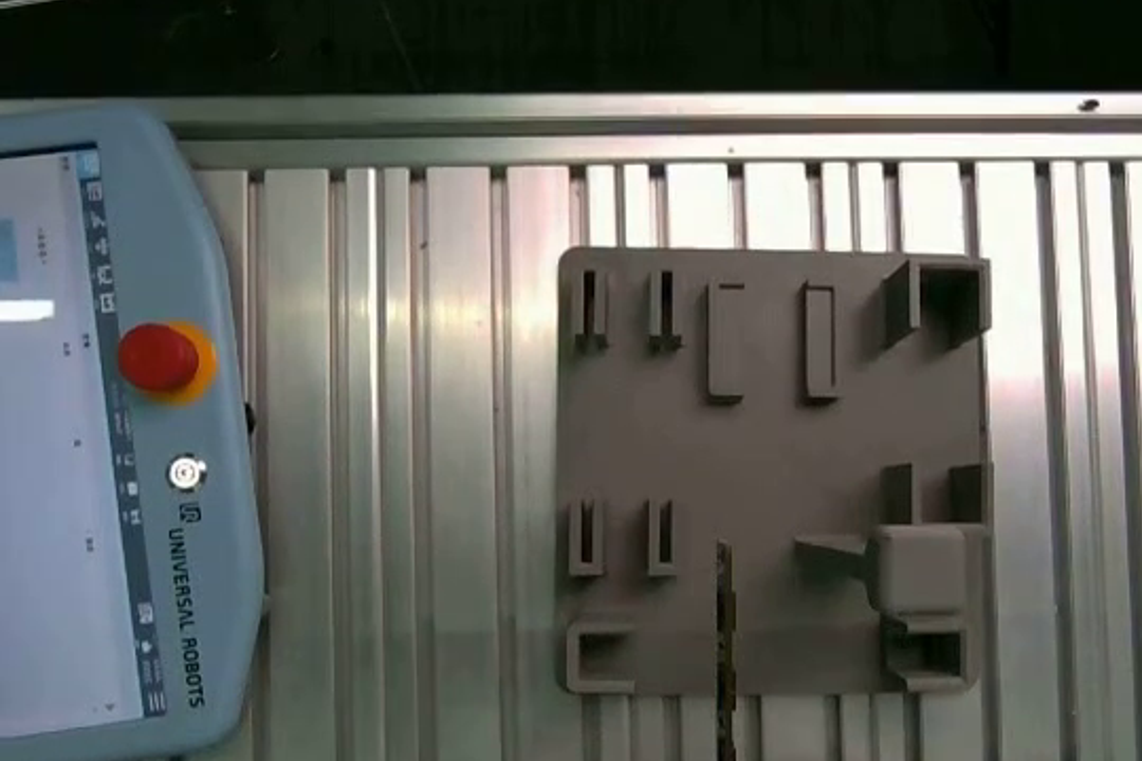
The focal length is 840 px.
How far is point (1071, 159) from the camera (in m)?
0.429
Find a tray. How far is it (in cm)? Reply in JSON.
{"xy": [762, 457], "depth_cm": 40.8}
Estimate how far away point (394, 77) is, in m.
1.204
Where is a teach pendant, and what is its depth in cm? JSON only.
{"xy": [106, 438], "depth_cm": 37.0}
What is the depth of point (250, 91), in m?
1.192
